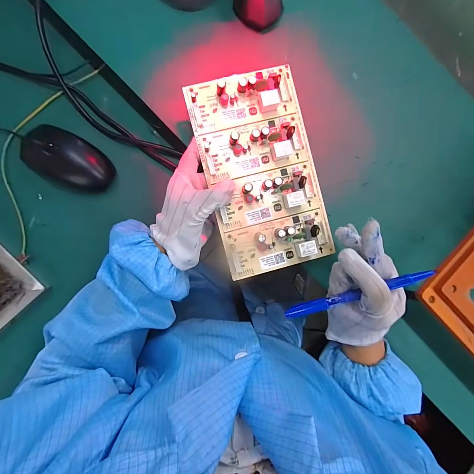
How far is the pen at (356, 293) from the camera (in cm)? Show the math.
Opposite edges: (284, 314), (435, 273)
Actual span across the line of sight ≈ 14.9 cm
Apparent span = √((435 − 284)² + (314 − 273)²) = 156 px
Focal length ≈ 250 px
Distance = focal length × actual span ÷ apparent span = 250 × 14.9 ÷ 156 = 23.9 cm
